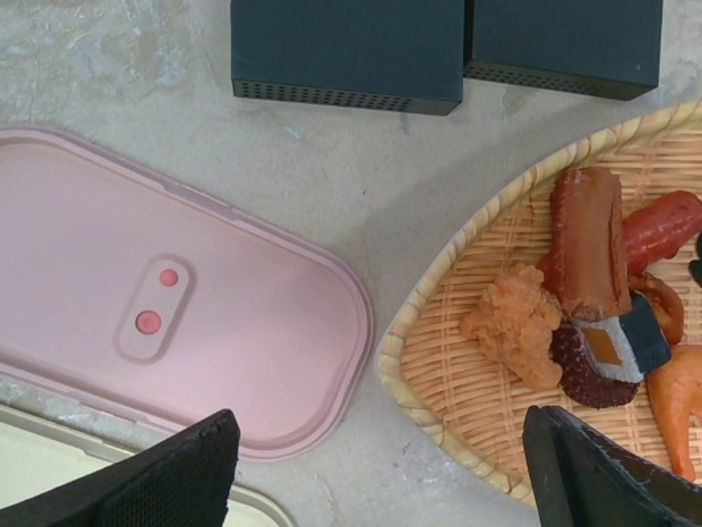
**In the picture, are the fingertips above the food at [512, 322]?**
no

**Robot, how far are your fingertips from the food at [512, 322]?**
around 105 mm

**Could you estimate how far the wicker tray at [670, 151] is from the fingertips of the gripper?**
around 218 mm

